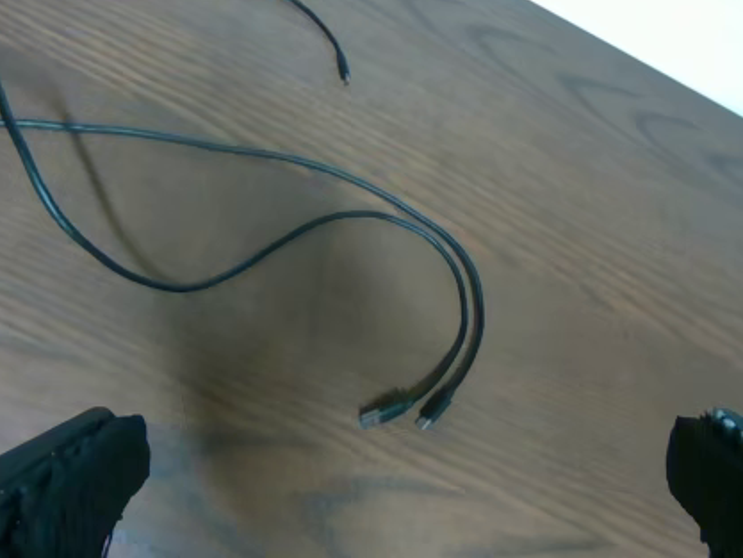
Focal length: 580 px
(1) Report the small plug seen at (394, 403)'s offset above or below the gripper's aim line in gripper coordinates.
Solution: 19.5 cm down
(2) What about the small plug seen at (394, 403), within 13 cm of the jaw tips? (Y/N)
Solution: N
